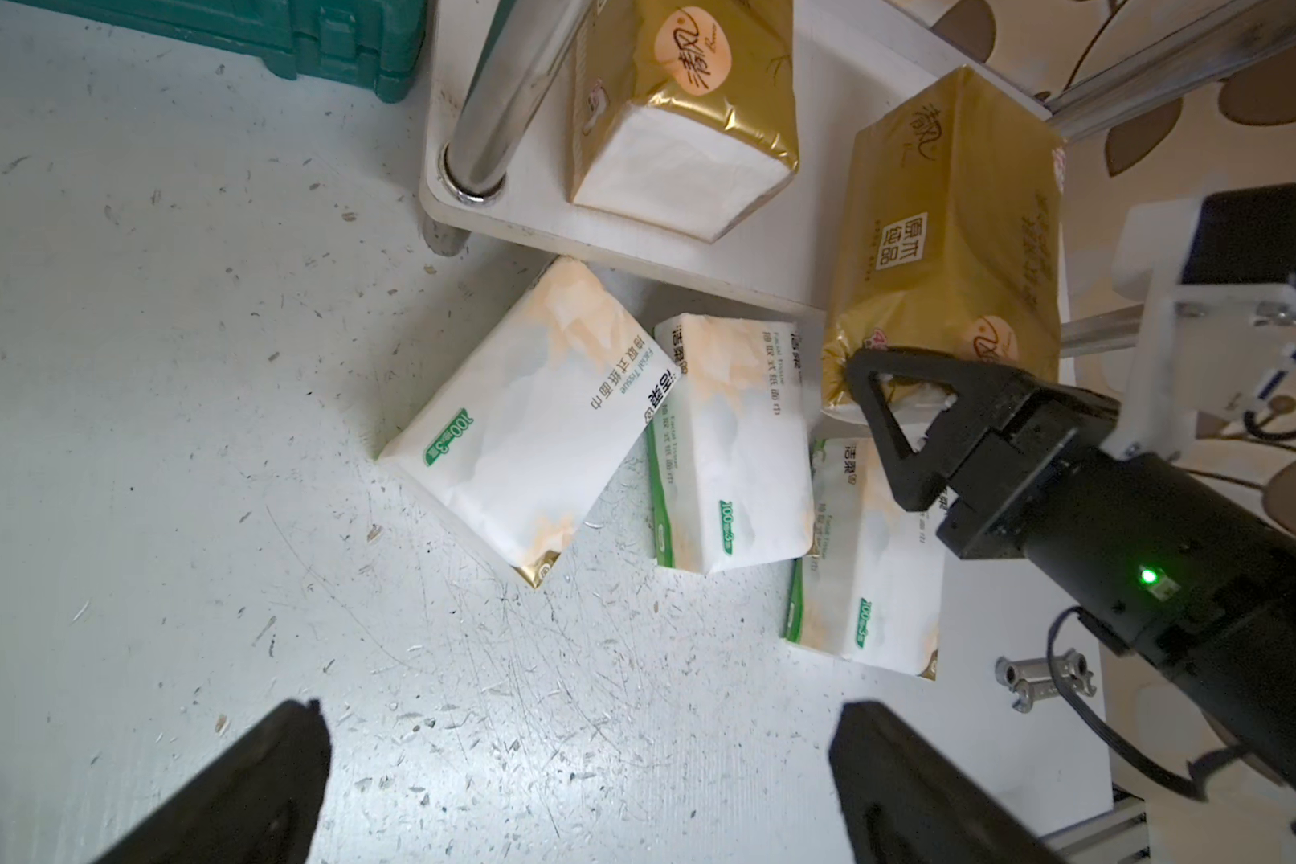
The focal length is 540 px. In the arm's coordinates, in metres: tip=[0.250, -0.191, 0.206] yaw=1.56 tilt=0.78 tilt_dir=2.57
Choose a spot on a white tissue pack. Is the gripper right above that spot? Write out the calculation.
White tissue pack: pixel (513, 450)
Where the gripper would land: (400, 597)
Gap right in the image ≈ 0.035 m
Gap up in the image ≈ 0.063 m
Image right, in the arm's axes = (cos(yaw), sin(yaw)) = (cos(1.56), sin(1.56)) = (0.011, 1.000)
Image up, in the arm's axes = (-sin(yaw), cos(yaw)) = (-1.000, 0.011)
Move = gap right × image right + gap up × image up = 0.035 × (0.011, 1.000) + 0.063 × (-1.000, 0.011) = (-0.063, 0.036) m
New position = tip + move = (0.250, -0.191) + (-0.063, 0.036) = (0.187, -0.155) m
Length of the move = √((-0.063)² + 0.036²) = 0.073 m
Lined up (within 0.02 m)? 0.073 ≥ 0.02, so no
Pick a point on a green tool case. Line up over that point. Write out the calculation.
Green tool case: pixel (320, 8)
Where the gripper would land: (400, 597)
Gap right in the image ≈ -0.056 m
Gap up in the image ≈ 0.239 m
Image right, in the arm's axes = (cos(yaw), sin(yaw)) = (cos(1.56), sin(1.56)) = (0.011, 1.000)
Image up, in the arm's axes = (-sin(yaw), cos(yaw)) = (-1.000, 0.011)
Move = gap right × image right + gap up × image up = -0.056 × (0.011, 1.000) + 0.239 × (-1.000, 0.011) = (-0.240, -0.053) m
New position = tip + move = (0.250, -0.191) + (-0.240, -0.053) = (0.010, -0.244) m
Length of the move = √((-0.240)² + (-0.053)²) = 0.246 m
Lined up before the move (within 0.02 m)? 0.246 ≥ 0.02, so no
